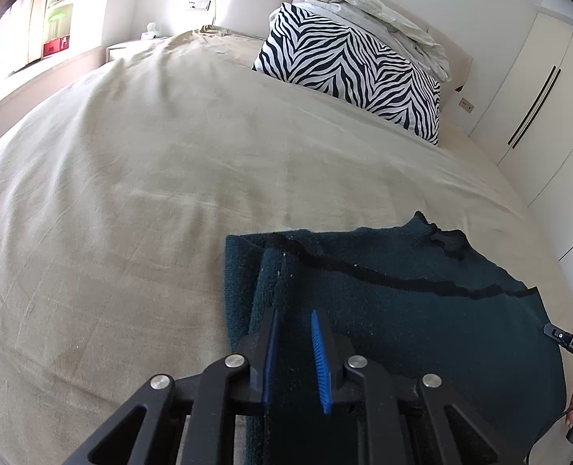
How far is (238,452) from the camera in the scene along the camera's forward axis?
86 millimetres

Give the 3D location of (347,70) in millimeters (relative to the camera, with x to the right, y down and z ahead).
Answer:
(162, -448, 558)

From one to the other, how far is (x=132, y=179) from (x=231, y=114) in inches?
7.41

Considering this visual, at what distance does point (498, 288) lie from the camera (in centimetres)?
23.9

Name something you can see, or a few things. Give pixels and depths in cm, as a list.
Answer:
- dark teal knit sweater (414, 313): 16.7 cm
- beige bed sheet (151, 211): 16.7 cm
- zebra-striped pillow (349, 74): 56.3 cm

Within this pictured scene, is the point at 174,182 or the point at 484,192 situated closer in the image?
the point at 174,182

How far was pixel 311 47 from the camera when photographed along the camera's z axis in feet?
1.744

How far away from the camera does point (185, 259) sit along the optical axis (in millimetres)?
153

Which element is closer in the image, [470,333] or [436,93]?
[470,333]

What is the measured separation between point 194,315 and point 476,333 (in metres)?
0.242

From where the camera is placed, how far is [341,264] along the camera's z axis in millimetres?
181

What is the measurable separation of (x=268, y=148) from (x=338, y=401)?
26.7cm

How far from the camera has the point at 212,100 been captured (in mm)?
336

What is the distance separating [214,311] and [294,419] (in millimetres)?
77

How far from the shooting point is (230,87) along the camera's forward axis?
15.51 inches

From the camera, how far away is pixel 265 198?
0.222m

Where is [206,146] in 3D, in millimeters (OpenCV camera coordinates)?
(-86, -93, 246)

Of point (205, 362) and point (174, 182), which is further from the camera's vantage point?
point (174, 182)
